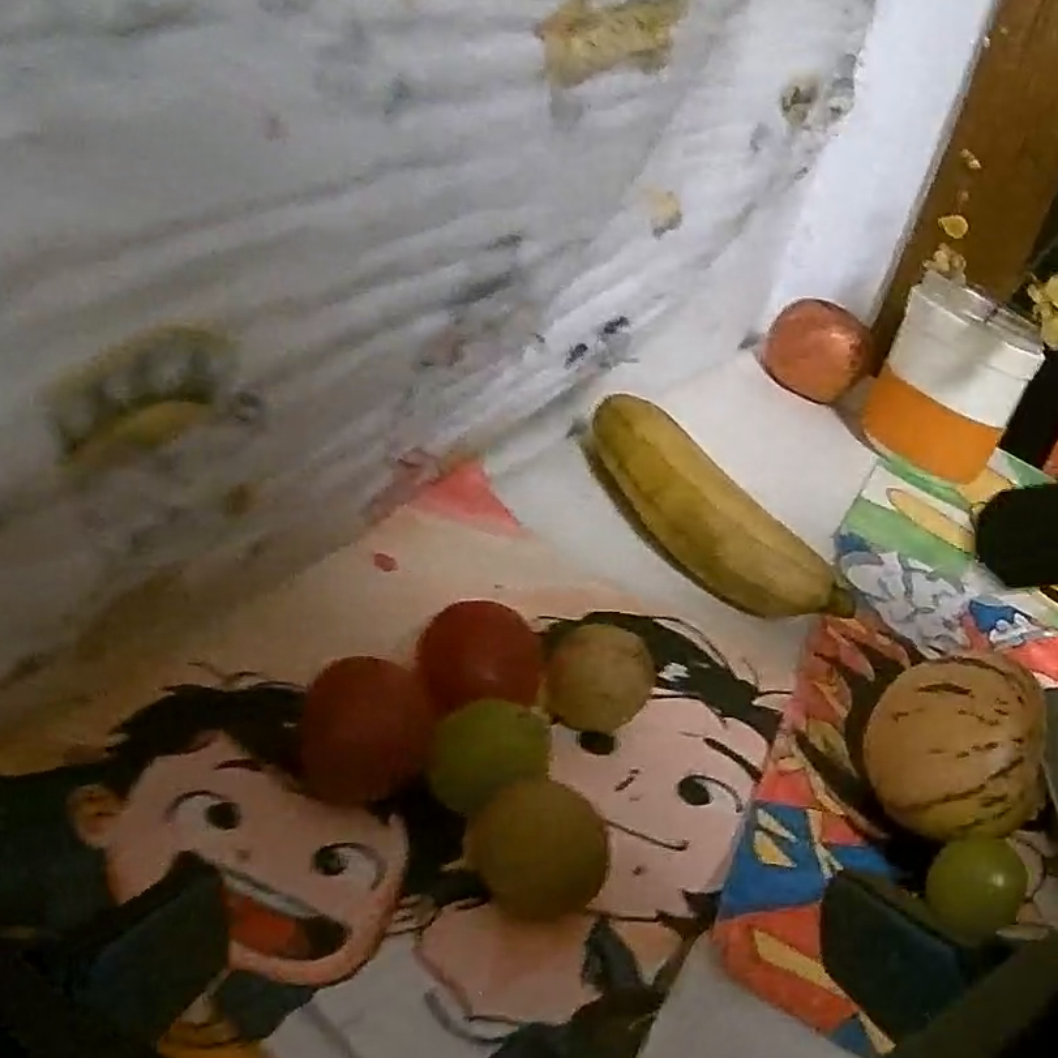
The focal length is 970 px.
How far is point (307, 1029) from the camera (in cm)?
15.5
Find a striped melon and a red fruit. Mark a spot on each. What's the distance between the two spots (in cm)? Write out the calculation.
Striped melon: pixel (954, 741), depth ≈ 22.1 cm
Red fruit: pixel (367, 724), depth ≈ 19.2 cm
Gap across the image ≈ 13.8 cm
Depth gap = 22.1 − 19.2 = 2.9 cm
Total distance = √(gap across the image² + depth gap²) = √(13.8² + 2.9²) = 14.1 cm
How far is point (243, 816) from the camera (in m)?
0.187
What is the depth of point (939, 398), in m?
0.478
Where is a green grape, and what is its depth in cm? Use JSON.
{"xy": [975, 877], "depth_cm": 21.2}
